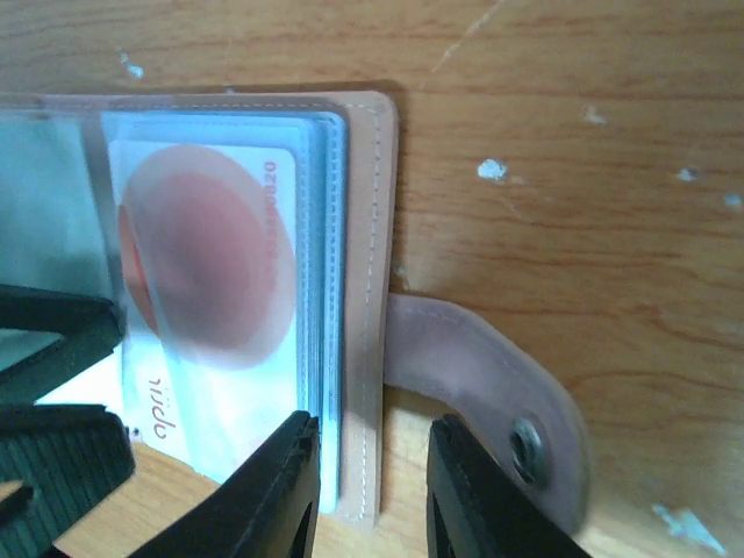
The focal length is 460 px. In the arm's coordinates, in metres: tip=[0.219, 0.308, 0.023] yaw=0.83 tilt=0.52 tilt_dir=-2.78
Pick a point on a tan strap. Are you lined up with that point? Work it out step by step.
Tan strap: at (494, 390)
Where the gripper would land: (399, 407)
Gap right in the picture: about 0.022 m
Gap up in the picture: about 0.012 m
Picture right, in the arm's axes = (cos(yaw), sin(yaw)) = (cos(0.83), sin(0.83)) = (0.675, 0.738)
Picture up, in the arm's axes = (-sin(yaw), cos(yaw)) = (-0.738, 0.675)
Move = gap right * picture right + gap up * picture up = 0.022 * (0.675, 0.738) + 0.012 * (-0.738, 0.675) = (0.006, 0.024) m
Goal = tip + move = (0.219, 0.308) + (0.006, 0.024) = (0.225, 0.332) m
Length of the move = sqrt(0.006^2 + 0.024^2) = 0.025 m
Lined up (within 0.02 m)? 0.025 >= 0.02, so no
